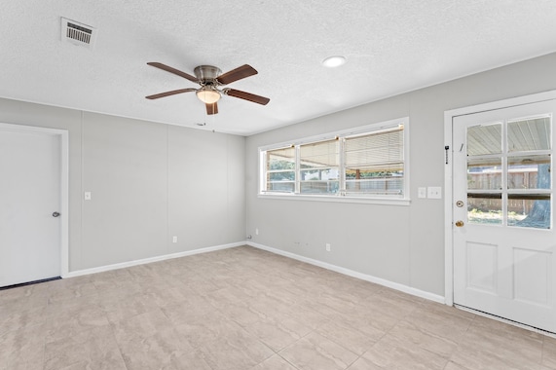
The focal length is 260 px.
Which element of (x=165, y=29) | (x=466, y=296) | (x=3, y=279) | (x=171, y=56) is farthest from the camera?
(x=3, y=279)

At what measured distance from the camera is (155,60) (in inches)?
94.0

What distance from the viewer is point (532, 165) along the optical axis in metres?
2.48

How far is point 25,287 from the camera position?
3.38 metres

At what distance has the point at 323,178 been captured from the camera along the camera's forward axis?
4.50m

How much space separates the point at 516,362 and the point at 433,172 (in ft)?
6.08

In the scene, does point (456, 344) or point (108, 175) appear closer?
point (456, 344)

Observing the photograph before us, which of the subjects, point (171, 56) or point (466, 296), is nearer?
point (171, 56)

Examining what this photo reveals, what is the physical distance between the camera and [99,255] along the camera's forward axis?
4065 mm

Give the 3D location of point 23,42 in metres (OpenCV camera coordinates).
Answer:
(-2.09, -1.17, 2.06)

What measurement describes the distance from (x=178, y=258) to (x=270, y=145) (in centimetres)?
286

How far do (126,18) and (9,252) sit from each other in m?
3.77

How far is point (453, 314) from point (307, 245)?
2277mm

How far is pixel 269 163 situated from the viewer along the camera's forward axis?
5.65m

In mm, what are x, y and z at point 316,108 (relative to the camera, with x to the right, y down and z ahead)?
(597, -1185, 3987)

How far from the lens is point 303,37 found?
2077mm

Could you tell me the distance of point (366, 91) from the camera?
10.7ft

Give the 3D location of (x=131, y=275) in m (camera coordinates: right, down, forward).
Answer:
(-2.26, 1.39, 3.90)

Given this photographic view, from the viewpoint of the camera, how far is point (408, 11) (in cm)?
178

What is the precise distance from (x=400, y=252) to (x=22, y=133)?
5412 millimetres

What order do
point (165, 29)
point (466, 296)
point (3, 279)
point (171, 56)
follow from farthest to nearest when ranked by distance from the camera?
point (3, 279)
point (466, 296)
point (171, 56)
point (165, 29)

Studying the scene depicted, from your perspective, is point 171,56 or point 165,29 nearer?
point 165,29

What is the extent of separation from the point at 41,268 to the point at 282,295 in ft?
11.7
